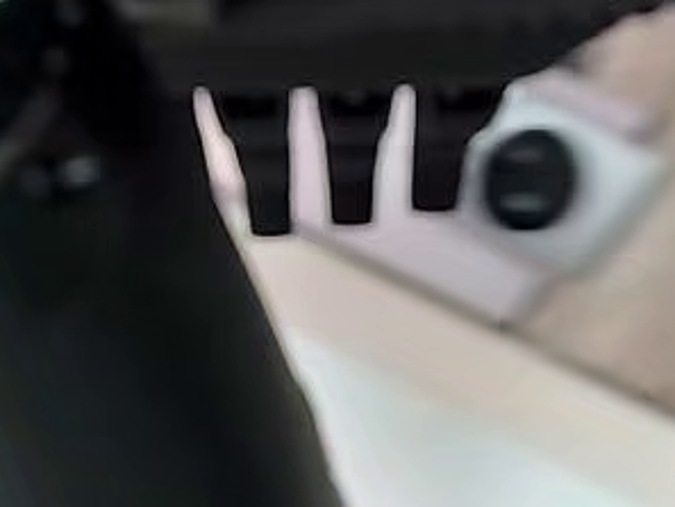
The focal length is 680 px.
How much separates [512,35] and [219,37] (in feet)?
0.09

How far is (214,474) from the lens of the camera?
8.2 cm

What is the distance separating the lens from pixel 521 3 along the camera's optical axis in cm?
6.0

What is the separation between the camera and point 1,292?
6.2 cm

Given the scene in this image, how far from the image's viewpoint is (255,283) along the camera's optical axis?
0.284ft

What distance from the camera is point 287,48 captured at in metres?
0.07

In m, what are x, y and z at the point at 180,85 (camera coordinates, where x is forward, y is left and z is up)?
(0.074, 0.017, 0.018)

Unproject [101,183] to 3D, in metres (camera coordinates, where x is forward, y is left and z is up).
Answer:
(0.064, 0.022, 0.007)

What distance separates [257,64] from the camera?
71 millimetres

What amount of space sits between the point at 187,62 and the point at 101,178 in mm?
15

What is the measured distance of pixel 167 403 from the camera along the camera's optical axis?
76 mm

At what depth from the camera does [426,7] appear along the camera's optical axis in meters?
0.06

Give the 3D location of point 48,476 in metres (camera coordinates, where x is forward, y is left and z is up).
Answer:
(0.075, 0.031, -0.024)

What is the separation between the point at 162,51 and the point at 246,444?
4.6 cm

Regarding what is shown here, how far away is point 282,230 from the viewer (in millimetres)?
137
